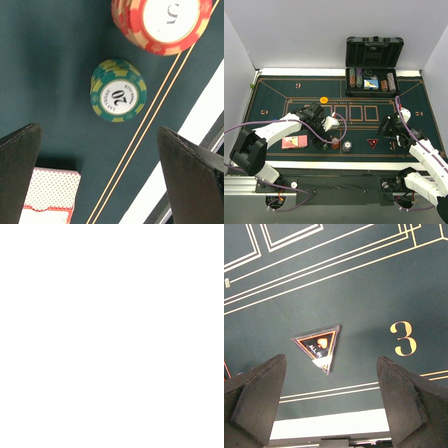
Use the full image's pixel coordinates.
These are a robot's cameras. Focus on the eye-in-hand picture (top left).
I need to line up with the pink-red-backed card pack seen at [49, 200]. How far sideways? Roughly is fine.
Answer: 49 mm left.
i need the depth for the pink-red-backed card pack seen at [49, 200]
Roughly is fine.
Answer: 212 mm.
